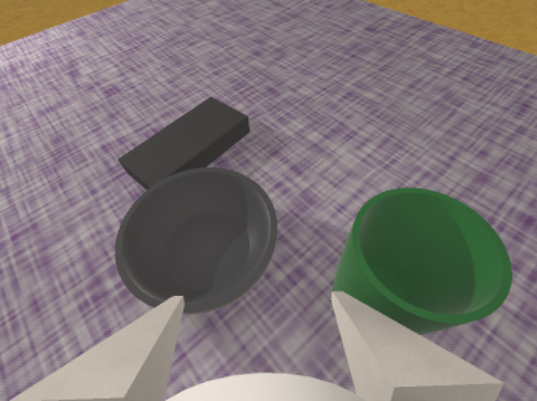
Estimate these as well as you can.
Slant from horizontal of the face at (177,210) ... 43 deg
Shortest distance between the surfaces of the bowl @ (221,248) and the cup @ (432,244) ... 40 mm
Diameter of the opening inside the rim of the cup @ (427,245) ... 55 mm
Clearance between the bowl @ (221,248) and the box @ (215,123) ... 11 mm
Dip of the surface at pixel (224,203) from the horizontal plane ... 41 deg
